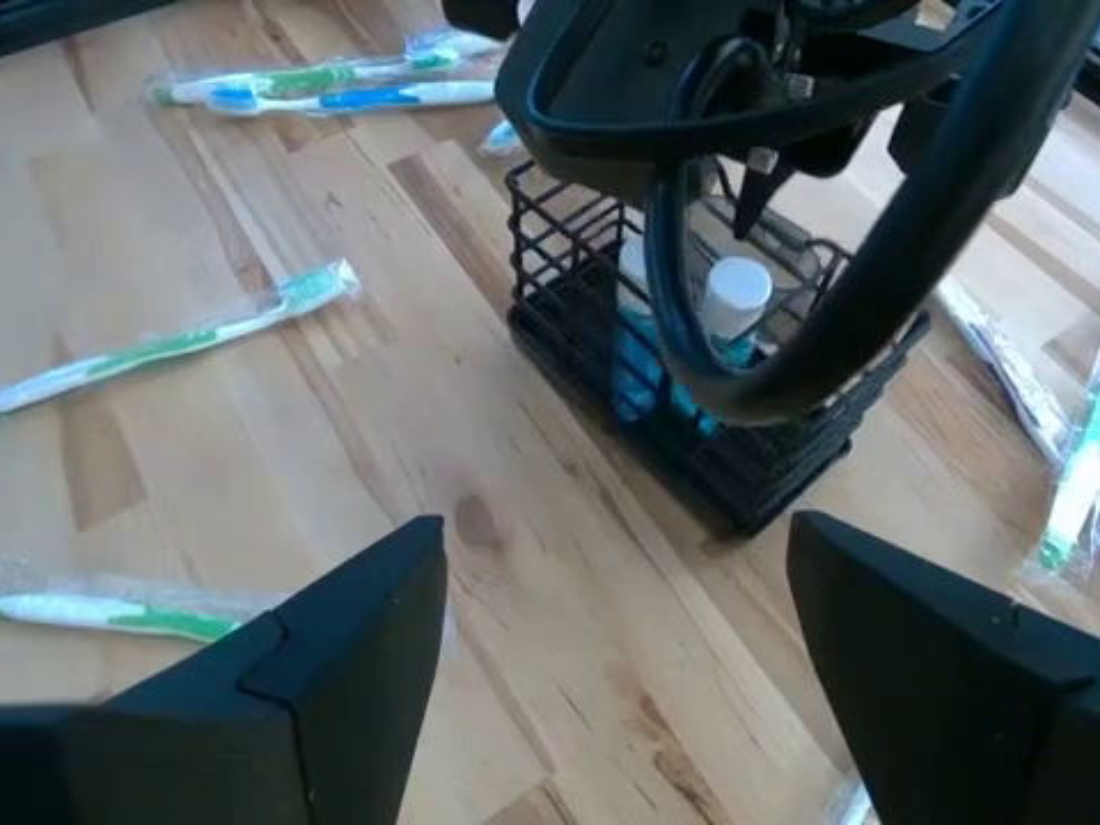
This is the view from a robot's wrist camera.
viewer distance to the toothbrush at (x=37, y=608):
29.5 cm
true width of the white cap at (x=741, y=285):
2.0 cm
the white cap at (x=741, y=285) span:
2.8 cm
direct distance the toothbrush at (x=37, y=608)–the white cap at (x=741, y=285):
30.2 cm
